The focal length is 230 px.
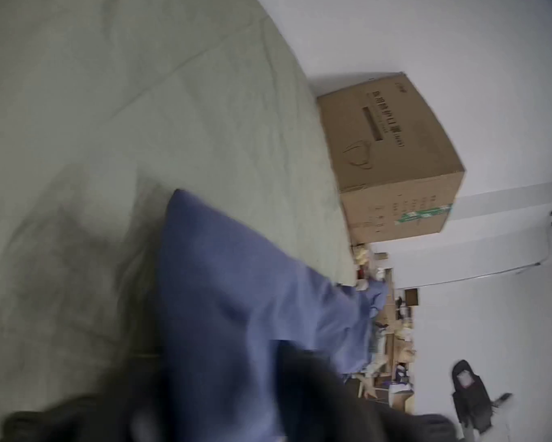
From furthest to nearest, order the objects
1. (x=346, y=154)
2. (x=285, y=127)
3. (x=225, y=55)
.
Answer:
(x=346, y=154) > (x=285, y=127) > (x=225, y=55)

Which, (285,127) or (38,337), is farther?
(285,127)

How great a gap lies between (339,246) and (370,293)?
2.017 feet

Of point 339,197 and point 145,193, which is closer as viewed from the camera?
point 145,193

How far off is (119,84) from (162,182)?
0.06 m

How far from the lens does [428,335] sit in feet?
7.67

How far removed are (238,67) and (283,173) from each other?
0.483 feet

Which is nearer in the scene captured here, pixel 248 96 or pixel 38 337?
pixel 38 337

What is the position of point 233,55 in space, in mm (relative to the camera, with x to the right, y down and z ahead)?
(-43, -209, 240)

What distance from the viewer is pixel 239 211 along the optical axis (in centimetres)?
17.9

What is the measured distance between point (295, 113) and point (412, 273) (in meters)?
3.05

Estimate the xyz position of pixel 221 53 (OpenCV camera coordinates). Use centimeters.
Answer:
(-5.1, -18.9, 21.1)

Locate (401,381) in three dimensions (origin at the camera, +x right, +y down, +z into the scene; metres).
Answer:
(1.425, 1.616, 1.841)

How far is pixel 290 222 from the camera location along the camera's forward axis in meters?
0.28

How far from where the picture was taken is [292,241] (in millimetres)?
278

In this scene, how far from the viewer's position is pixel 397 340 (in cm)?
210.2

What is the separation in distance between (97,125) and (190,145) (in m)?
0.07

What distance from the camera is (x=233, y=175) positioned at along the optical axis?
181mm

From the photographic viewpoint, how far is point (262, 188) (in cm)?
22.5

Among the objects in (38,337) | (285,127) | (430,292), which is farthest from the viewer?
(430,292)

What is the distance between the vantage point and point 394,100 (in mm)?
873

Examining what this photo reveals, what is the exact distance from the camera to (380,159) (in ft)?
2.61

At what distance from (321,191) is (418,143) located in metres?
0.55
